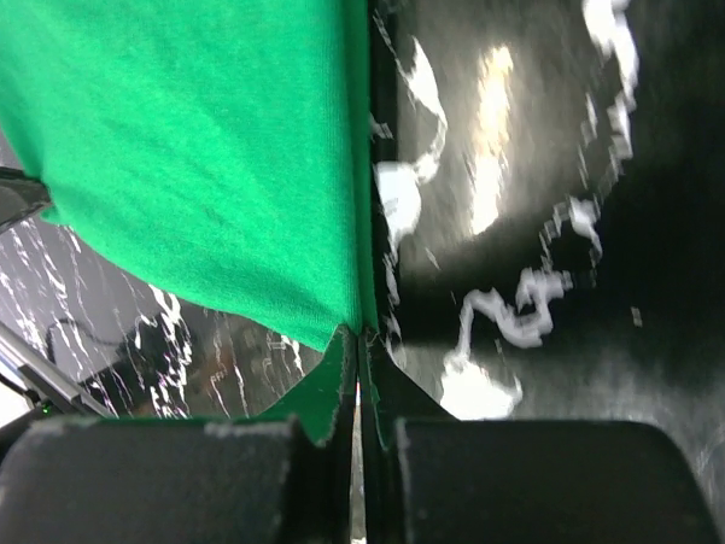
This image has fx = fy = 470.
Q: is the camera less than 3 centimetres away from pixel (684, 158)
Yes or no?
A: No.
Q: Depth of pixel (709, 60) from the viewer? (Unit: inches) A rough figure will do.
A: 3 inches.
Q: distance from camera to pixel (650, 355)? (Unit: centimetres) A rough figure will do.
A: 10 centimetres.
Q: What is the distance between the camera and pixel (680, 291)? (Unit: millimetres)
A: 92 millimetres.
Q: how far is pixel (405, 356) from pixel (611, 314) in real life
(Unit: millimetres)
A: 64 millimetres.
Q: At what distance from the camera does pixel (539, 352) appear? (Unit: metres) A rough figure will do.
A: 0.12 metres.
